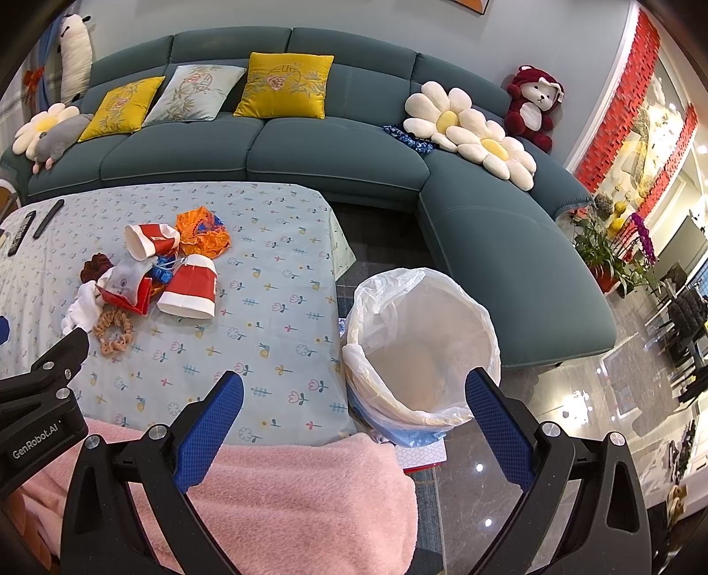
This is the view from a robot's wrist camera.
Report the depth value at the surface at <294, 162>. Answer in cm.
It's about 87.5cm away.
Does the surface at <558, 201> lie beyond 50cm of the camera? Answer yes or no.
Yes.
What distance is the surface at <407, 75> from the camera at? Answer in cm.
The surface at <407, 75> sits about 115.4cm away.
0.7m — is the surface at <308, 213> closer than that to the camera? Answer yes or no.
Yes.
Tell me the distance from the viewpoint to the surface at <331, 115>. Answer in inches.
Around 45.1in.
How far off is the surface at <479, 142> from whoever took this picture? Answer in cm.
I'd estimate 117.4cm.
